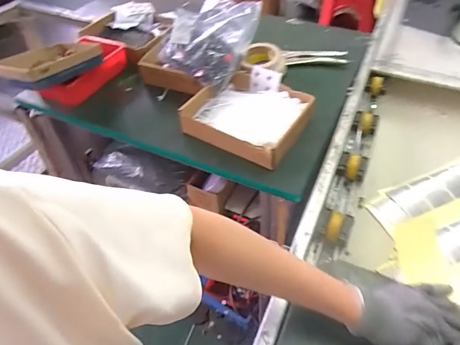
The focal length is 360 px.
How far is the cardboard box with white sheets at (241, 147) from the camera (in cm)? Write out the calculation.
Edge pixels: (179, 116), (311, 116)
Physical span ≈ 26.7 cm
Span in the image = 311 - 179 = 132 px
Depth = focal length × physical span / span in the image = 360 × 26.7 / 132 = 72.8 cm
